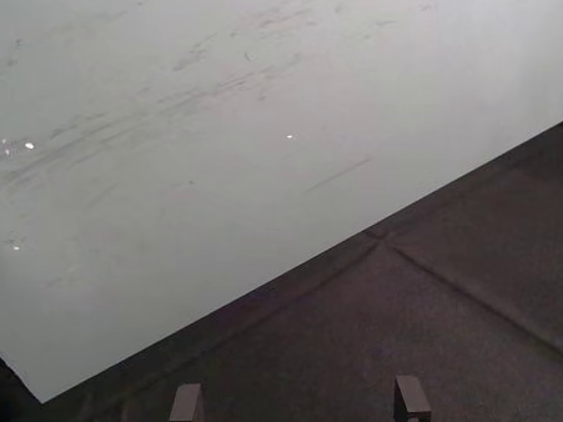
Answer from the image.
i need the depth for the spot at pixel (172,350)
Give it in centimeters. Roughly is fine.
~55 centimeters

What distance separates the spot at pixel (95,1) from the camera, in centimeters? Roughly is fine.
~60 centimeters

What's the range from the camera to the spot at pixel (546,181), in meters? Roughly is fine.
~0.51 meters

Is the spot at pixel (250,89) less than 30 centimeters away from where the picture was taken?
nope

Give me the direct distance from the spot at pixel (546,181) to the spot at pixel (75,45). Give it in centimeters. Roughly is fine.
~56 centimeters

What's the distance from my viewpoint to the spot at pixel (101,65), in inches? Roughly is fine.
~24 inches

